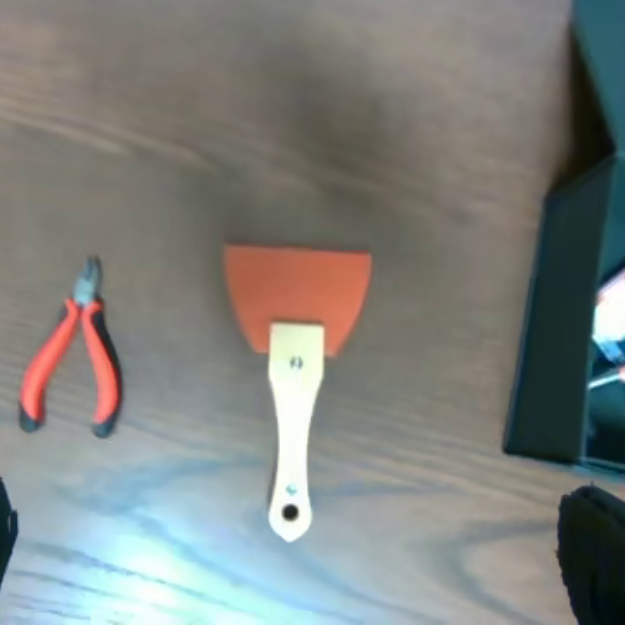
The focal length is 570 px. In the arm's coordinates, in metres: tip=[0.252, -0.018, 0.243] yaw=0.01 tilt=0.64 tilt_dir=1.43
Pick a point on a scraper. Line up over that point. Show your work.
Scraper: at (292, 374)
Where the gripper would land: (240, 439)
Error right in the picture ≈ 0.029 m
Error up in the picture ≈ 0.040 m
Picture right, in the arm's axes = (cos(yaw), sin(yaw)) = (cos(0.01), sin(0.01)) = (1.000, 0.010)
Picture up, in the arm's axes = (-sin(yaw), cos(yaw)) = (-0.010, 1.000)
Move = error right × picture right + error up × picture up = 0.029 × (1.000, 0.010) + 0.040 × (-0.010, 1.000) = (0.029, 0.040) m
Goal = tip + move = (0.252, -0.018) + (0.029, 0.040) = (0.281, 0.022) m
Distance to move = √(0.029² + 0.040²) = 0.049 m
Lined up already (within 0.02 m)? 0.049 ≥ 0.02, so no
